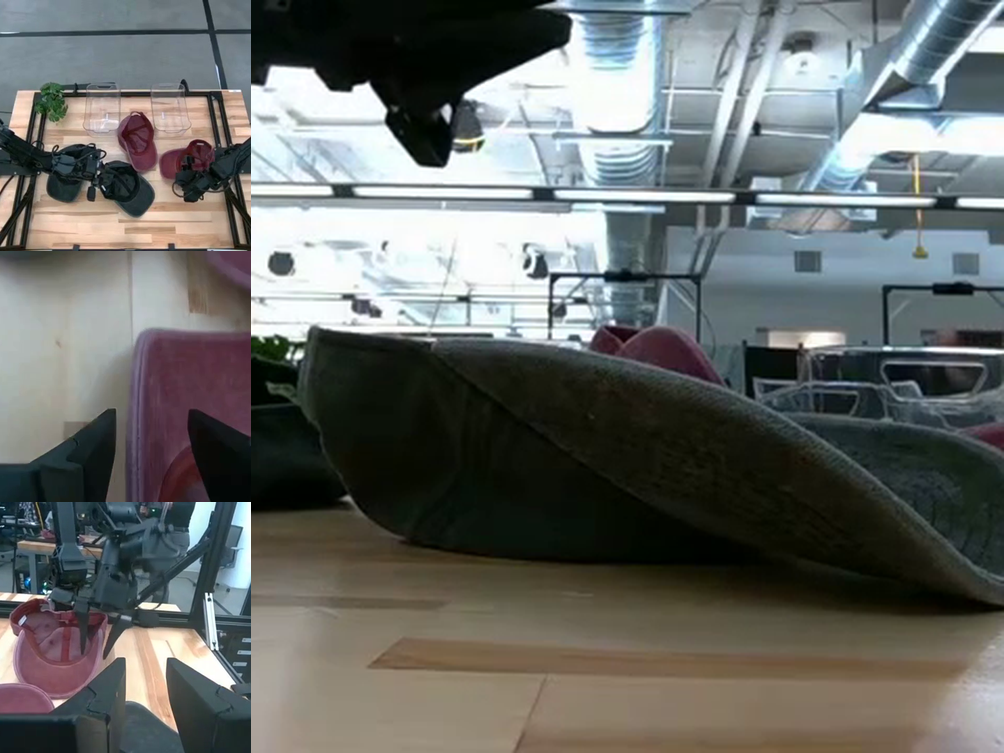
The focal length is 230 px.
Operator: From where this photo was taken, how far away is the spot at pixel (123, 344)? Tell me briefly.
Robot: Maybe 15.5 cm.
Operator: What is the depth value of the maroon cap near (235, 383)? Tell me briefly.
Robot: Depth: 15.1 cm.
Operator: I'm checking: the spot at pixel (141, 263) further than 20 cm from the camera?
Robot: nope
